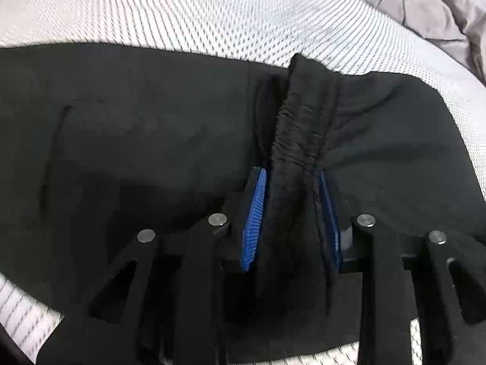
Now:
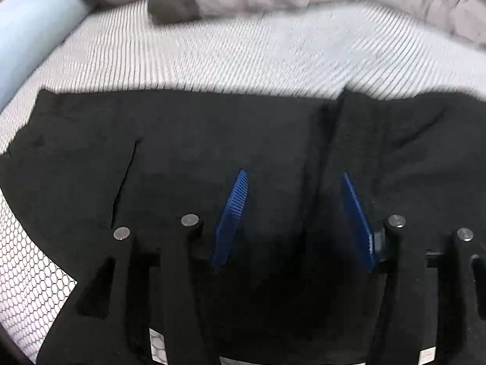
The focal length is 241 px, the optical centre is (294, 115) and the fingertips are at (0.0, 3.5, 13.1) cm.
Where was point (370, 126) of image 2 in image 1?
[319, 99]
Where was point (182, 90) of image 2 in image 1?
[121, 45]
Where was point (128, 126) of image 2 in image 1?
[59, 87]
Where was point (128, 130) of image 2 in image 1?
[59, 92]
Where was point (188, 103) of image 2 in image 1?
[127, 61]
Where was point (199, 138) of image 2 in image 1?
[138, 102]
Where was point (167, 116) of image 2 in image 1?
[102, 76]
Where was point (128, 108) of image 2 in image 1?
[60, 66]
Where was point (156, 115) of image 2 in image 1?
[90, 75]
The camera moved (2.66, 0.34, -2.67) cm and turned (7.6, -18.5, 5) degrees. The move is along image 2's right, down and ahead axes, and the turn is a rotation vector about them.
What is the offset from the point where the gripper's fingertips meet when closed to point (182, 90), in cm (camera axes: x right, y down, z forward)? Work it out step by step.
Same point in image 1: (121, 45)
Lens distortion: too large to triangulate
Depth by eye ≈ 27.7 cm
Right of the camera ≈ -14.0 cm
Down from the camera ≈ -3.1 cm
Offset = (right, down, depth) - fingertips = (-14.0, -3.1, 27.7) - (0.0, 3.5, 13.1) = (-14.0, -6.6, 14.6) cm
Between the fingers? no
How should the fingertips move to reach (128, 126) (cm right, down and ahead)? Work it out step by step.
Same point in image 1: (59, 87)
Lens distortion: too large to triangulate
Depth by eye ≈ 23.1 cm
Right of the camera ≈ -19.2 cm
Down from the camera ≈ 1.2 cm
Offset = (right, down, depth) - fingertips = (-19.2, 1.2, 23.1) - (0.0, 3.5, 13.1) = (-19.2, -2.3, 10.0) cm
Between the fingers? no
